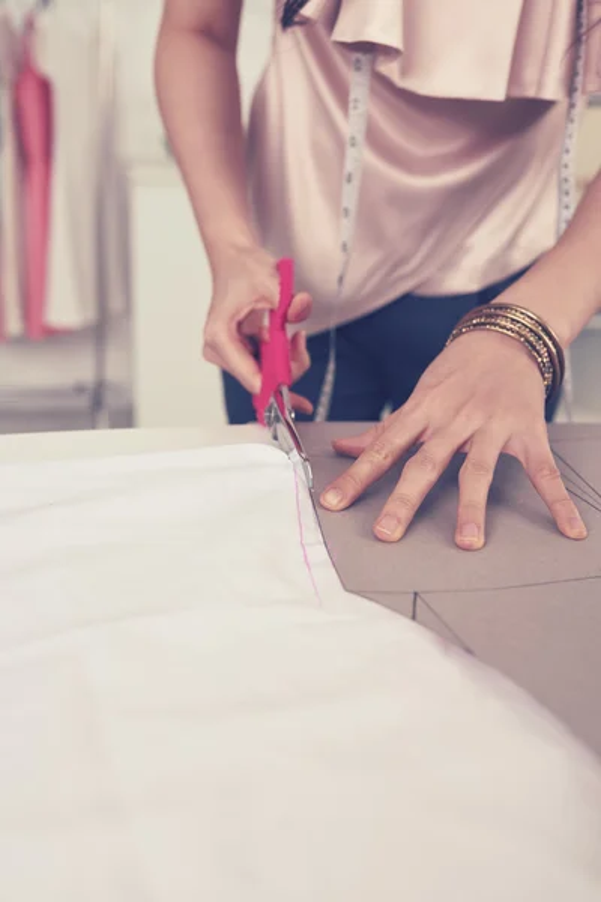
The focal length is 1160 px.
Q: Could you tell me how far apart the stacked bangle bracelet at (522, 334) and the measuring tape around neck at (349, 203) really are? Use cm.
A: 24.8 cm
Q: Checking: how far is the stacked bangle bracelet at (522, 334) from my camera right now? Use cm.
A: 84.5 cm
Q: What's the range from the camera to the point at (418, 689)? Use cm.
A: 62.8 cm
